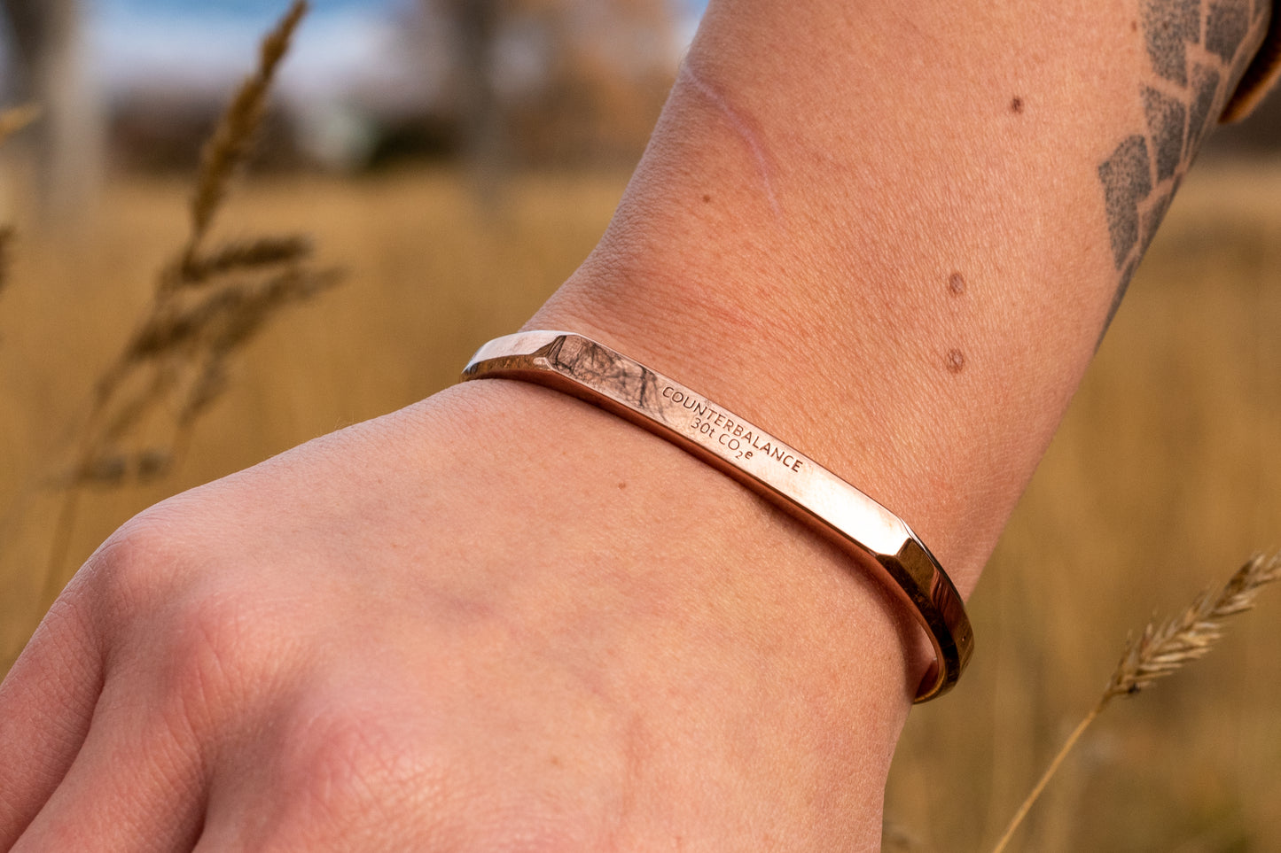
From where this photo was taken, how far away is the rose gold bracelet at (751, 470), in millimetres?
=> That's 137 millimetres.
